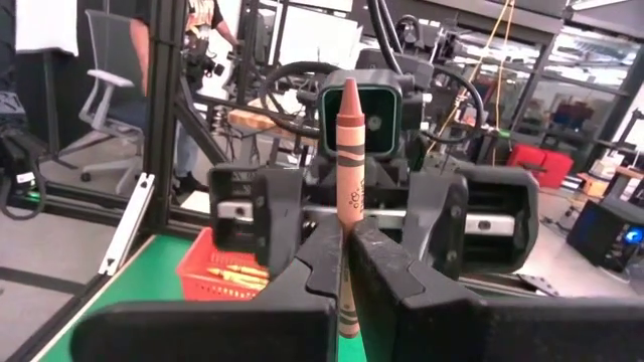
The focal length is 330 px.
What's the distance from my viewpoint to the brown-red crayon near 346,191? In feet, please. 0.3 ft
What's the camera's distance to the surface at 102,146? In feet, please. 9.1 ft
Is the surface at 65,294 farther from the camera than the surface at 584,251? no
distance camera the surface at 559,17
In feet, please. 13.4 ft
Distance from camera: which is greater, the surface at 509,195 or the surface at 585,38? the surface at 585,38
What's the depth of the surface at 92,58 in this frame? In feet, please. 8.7 ft
